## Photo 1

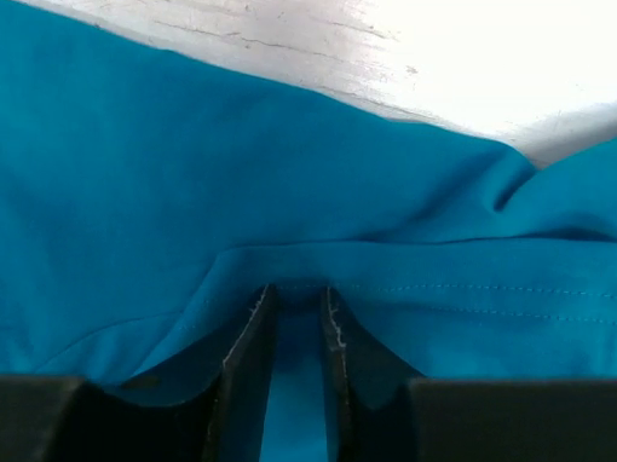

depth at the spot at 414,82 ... 0.130 metres
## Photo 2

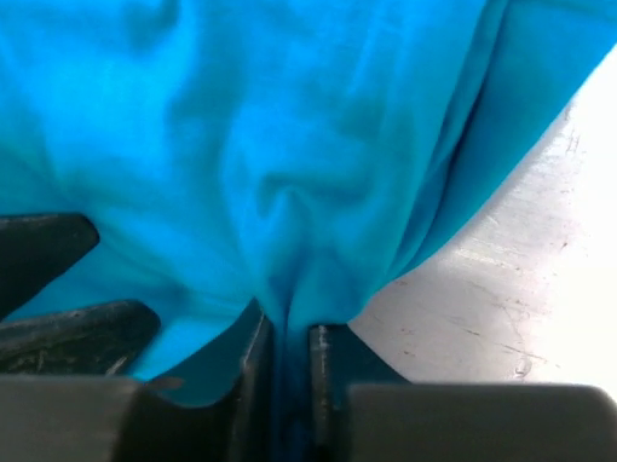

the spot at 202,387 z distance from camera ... 0.071 metres
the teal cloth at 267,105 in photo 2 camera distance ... 0.128 metres
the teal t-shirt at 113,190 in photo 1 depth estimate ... 0.136 metres
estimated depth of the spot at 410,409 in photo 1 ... 0.037 metres
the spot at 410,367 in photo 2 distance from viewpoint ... 0.139 metres
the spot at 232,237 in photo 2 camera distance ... 0.139 metres
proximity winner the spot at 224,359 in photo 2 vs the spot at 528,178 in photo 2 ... the spot at 224,359 in photo 2
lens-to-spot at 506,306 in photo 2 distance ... 0.125 metres
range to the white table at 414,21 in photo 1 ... 0.124 metres
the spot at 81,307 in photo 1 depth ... 0.150 metres
